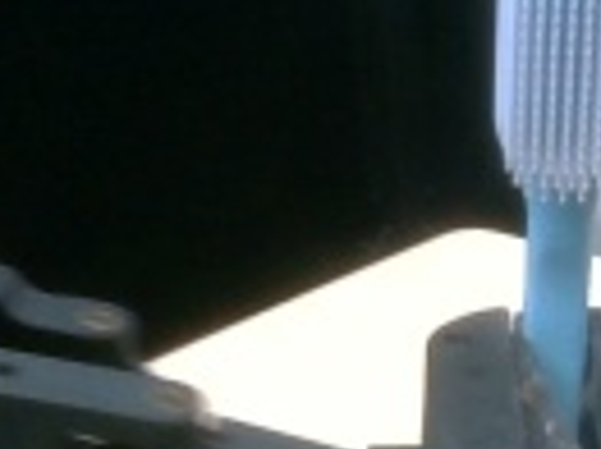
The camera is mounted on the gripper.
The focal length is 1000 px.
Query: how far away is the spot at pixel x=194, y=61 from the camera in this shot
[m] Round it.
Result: 1.4
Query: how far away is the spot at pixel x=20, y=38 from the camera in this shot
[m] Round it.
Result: 1.2
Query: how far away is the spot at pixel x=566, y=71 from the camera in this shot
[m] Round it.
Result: 0.1
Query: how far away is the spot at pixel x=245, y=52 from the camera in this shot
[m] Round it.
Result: 1.4
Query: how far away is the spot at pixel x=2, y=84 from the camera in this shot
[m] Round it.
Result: 1.2
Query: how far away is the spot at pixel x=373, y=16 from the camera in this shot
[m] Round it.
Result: 1.5
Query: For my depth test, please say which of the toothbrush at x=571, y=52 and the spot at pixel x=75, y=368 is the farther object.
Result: spot at pixel x=75, y=368
